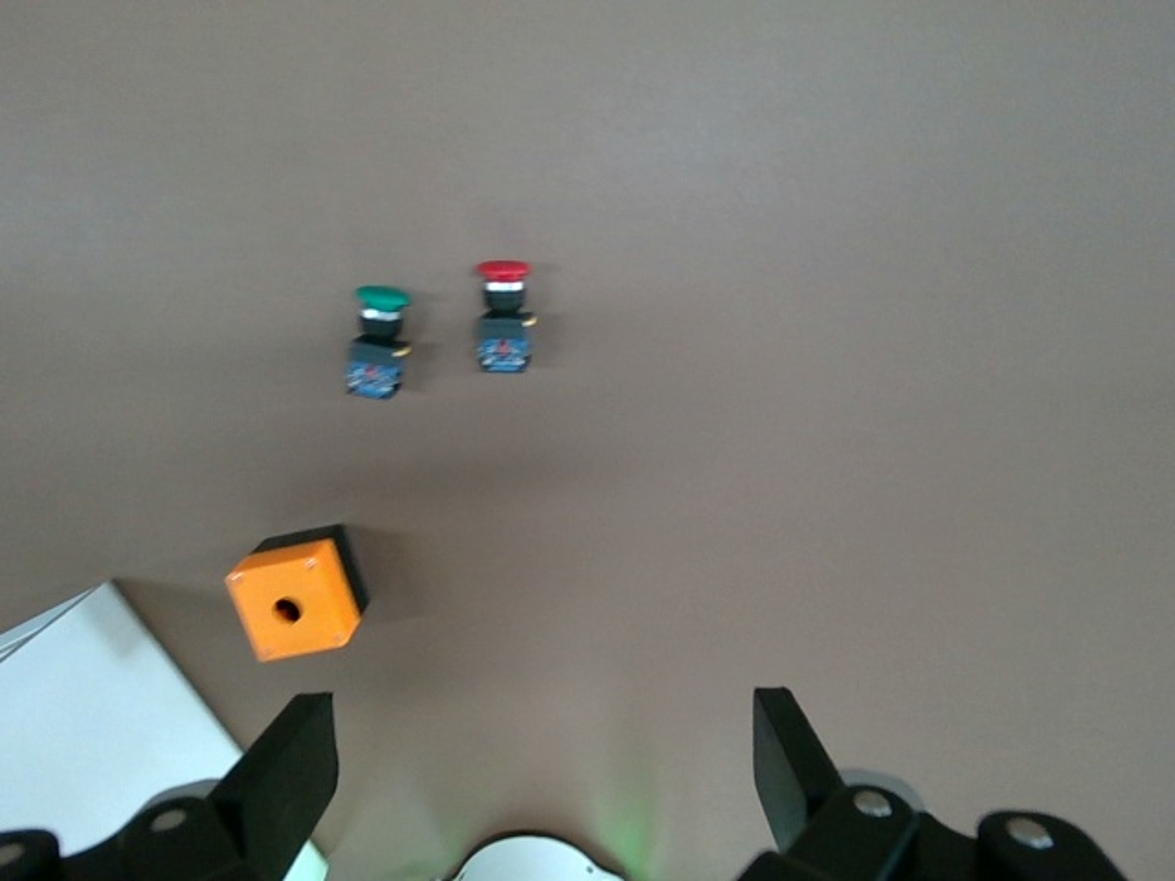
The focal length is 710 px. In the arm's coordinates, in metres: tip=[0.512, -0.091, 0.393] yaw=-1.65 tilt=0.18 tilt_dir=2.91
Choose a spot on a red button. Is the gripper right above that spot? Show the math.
Red button: pixel (503, 316)
Spot straight below the gripper: (585, 371)
Error right in the image ≈ -0.059 m
Error up in the image ≈ 0.044 m
Image right, in the arm's axes = (cos(yaw), sin(yaw)) = (cos(-1.65), sin(-1.65)) = (-0.079, -0.997)
Image up, in the arm's axes = (-sin(yaw), cos(yaw)) = (0.997, -0.079)
Move = error right × image right + error up × image up = -0.059 × (-0.079, -0.997) + 0.044 × (0.997, -0.079) = (0.049, 0.055) m
Target = tip + move = (0.512, -0.091) + (0.049, 0.055) = (0.561, -0.036) m
Length of the move = √(0.049² + 0.055²) = 0.074 m
Lined up (within 0.02 m)? 0.074 ≥ 0.02, so no
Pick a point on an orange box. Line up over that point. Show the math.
Orange box: pixel (292, 595)
Spot straight below the gripper: (585, 371)
Error right in the image ≈ -0.222 m
Error up in the image ≈ -0.158 m
Image right, in the arm's axes = (cos(yaw), sin(yaw)) = (cos(-1.65), sin(-1.65)) = (-0.079, -0.997)
Image up, in the arm's axes = (-sin(yaw), cos(yaw)) = (0.997, -0.079)
Move = error right × image right + error up × image up = -0.222 × (-0.079, -0.997) + (-0.158) × (0.997, -0.079) = (-0.140, 0.234) m
Target = tip + move = (0.512, -0.091) + (-0.140, 0.234) = (0.372, 0.143) m
Length of the move = √((-0.140)² + 0.234²) = 0.273 m
Lined up to begin with (within 0.02 m)? 0.273 ≥ 0.02, so no
